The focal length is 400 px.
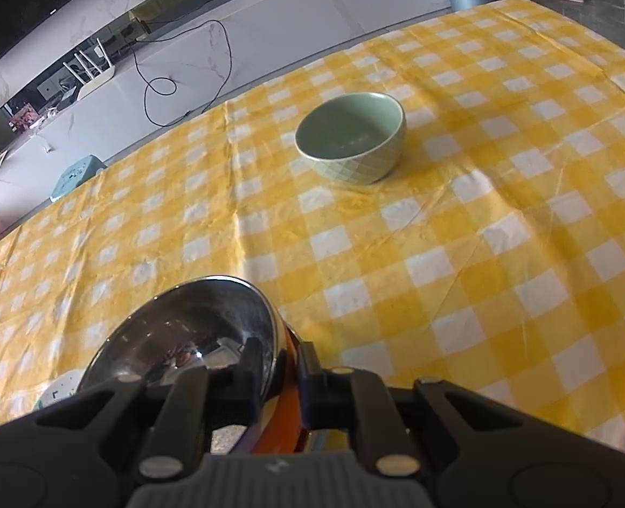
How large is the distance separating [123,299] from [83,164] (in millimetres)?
1191

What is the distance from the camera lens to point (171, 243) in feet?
1.31

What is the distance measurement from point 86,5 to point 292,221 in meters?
1.65

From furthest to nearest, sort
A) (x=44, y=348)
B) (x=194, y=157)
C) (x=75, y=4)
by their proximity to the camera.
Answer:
(x=75, y=4), (x=194, y=157), (x=44, y=348)

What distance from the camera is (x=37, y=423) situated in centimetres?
6.0

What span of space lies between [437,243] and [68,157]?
1.71 metres

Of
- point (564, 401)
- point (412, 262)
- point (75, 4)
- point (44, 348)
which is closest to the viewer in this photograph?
point (564, 401)

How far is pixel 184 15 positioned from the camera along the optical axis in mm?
1461

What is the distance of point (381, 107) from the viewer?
1.124 feet

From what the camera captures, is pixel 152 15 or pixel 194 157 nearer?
pixel 194 157

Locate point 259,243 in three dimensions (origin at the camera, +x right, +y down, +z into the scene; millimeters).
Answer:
(-46, -9, 353)

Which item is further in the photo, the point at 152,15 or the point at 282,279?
the point at 152,15

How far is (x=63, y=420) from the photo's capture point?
64mm

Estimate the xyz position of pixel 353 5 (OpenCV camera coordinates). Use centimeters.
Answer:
(17.8, -96.2, 135.2)

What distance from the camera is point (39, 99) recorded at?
1.50 m

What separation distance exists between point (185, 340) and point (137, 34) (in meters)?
1.73

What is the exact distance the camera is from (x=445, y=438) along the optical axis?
0.07 meters

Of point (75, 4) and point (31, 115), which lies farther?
point (31, 115)

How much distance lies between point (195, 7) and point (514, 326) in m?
1.76

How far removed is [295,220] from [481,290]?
0.568ft

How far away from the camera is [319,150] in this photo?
35.5 centimetres

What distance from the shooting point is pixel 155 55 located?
4.321ft

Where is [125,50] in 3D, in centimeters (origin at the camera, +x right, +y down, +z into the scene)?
(-78.6, -88.0, 144.3)
